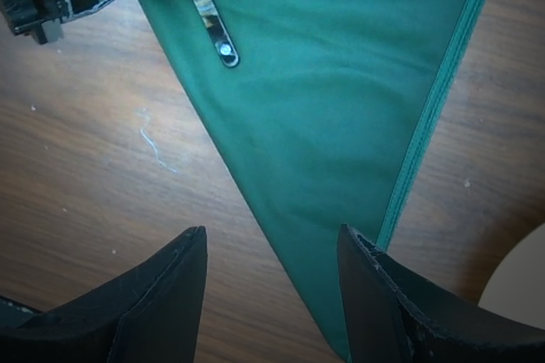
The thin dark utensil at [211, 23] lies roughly 7.9 inches from the fingertips.
